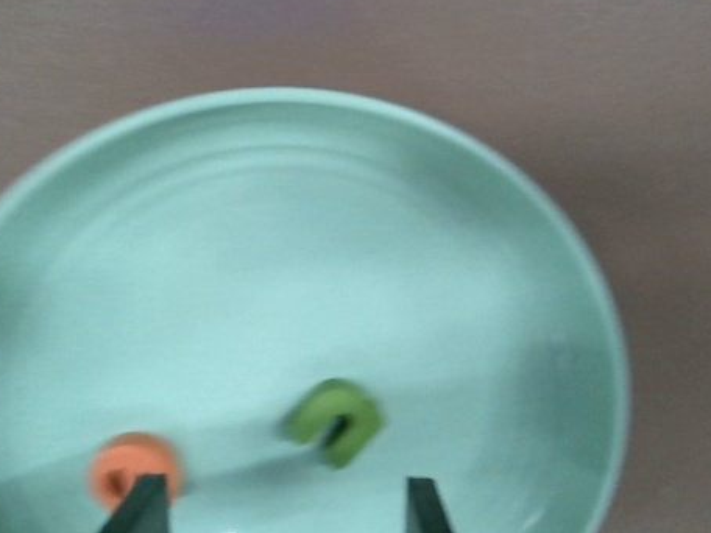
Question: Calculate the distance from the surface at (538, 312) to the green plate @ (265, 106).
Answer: About 100mm

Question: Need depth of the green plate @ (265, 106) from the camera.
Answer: About 149mm

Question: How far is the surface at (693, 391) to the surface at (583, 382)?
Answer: About 56mm

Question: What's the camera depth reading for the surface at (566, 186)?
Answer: About 189mm

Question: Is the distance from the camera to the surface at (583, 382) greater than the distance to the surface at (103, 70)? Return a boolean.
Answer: True

